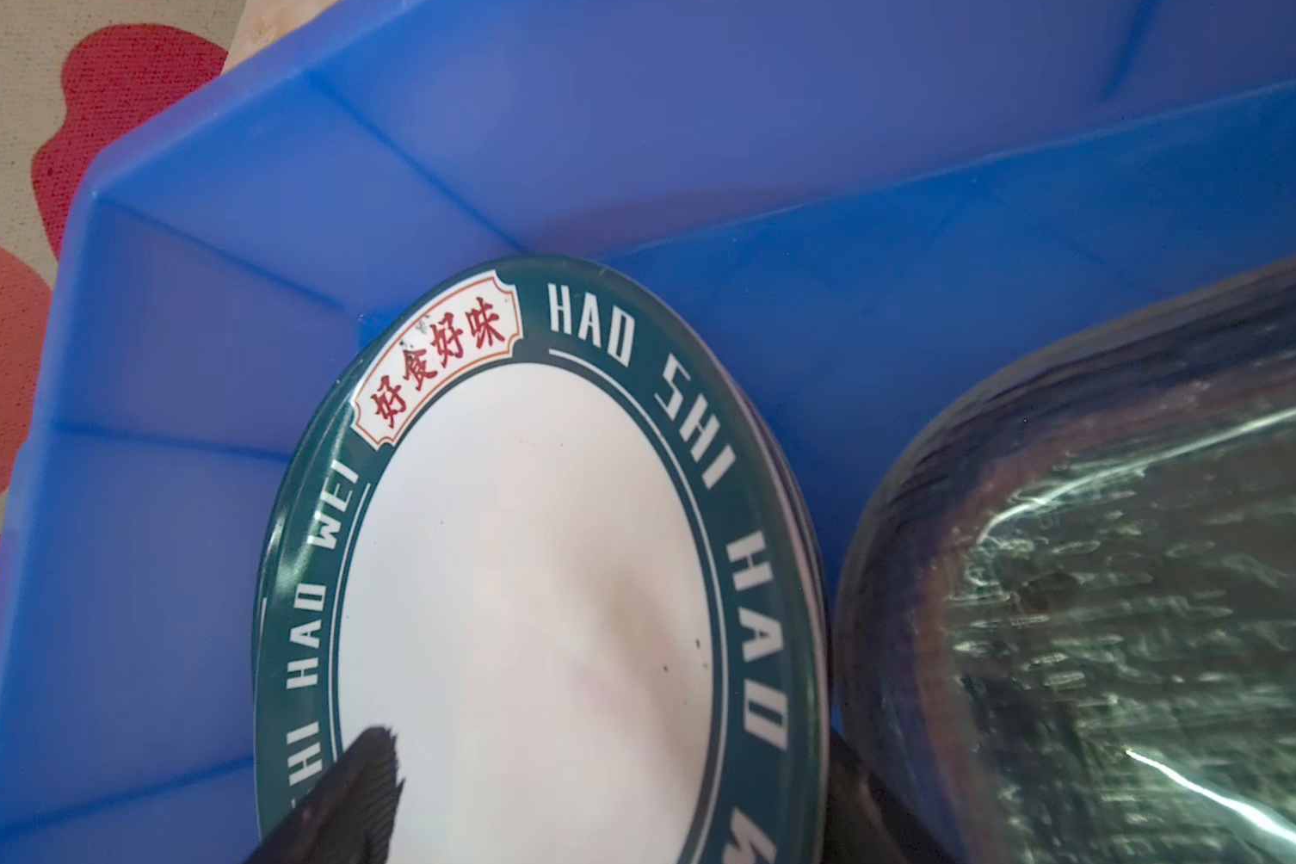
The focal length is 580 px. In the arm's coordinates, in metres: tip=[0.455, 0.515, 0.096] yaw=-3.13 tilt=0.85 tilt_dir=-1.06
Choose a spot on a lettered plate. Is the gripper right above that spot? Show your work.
Lettered plate: pixel (540, 591)
Where the gripper would land: (651, 723)
Offset right in the picture ~ -0.032 m
Offset up in the picture ~ 0.024 m
Picture right, in the arm's axes = (cos(yaw), sin(yaw)) = (cos(-3.13), sin(-3.13)) = (-1.000, -0.012)
Picture up, in the arm's axes = (-sin(yaw), cos(yaw)) = (0.012, -1.000)
Move = offset right * picture right + offset up * picture up = -0.032 * (-1.000, -0.012) + 0.024 * (0.012, -1.000) = (0.032, -0.024) m
Goal = tip + move = (0.455, 0.515) + (0.032, -0.024) = (0.487, 0.491) m
Length of the move = sqrt(0.032**2 + (-0.024)**2) = 0.040 m
Lined up (within 0.02 m)? 0.040 >= 0.02, so no
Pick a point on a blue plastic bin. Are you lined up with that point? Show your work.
Blue plastic bin: pixel (666, 103)
Where the gripper would land: (651, 723)
Offset right in the picture ~ 0.016 m
Offset up in the picture ~ 0.118 m
Picture right, in the arm's axes = (cos(yaw), sin(yaw)) = (cos(-3.13), sin(-3.13)) = (-1.000, -0.012)
Picture up, in the arm's axes = (-sin(yaw), cos(yaw)) = (0.012, -1.000)
Move = offset right * picture right + offset up * picture up = 0.016 * (-1.000, -0.012) + 0.118 * (0.012, -1.000) = (-0.015, -0.118) m
Goal = tip + move = (0.455, 0.515) + (-0.015, -0.118) = (0.440, 0.397) m
Length of the move = sqrt((-0.015)**2 + (-0.118)**2) = 0.119 m
Lined up (within 0.02 m)? 0.119 >= 0.02, so no
